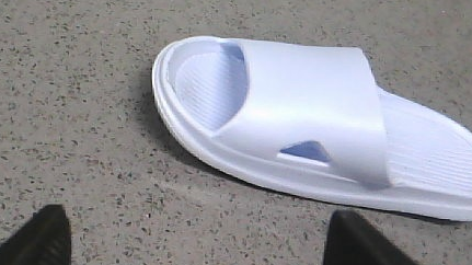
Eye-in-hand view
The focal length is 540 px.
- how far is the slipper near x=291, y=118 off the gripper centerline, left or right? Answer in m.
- 0.049 m to the right.
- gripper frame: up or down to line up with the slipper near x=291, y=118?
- Down.
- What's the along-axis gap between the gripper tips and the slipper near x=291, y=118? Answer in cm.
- Around 16.1 cm.
